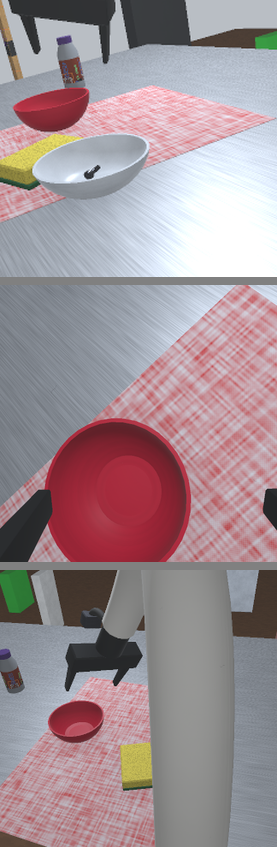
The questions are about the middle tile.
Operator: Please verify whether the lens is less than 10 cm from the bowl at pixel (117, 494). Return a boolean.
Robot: False
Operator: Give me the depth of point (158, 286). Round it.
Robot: 25 cm
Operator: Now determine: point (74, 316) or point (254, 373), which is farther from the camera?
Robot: Point (74, 316)
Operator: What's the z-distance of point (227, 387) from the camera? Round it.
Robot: 21 cm
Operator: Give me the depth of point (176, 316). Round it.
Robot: 24 cm
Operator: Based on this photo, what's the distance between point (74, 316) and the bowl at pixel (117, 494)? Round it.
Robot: 20 cm
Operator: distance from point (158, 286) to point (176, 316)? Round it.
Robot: 4 cm
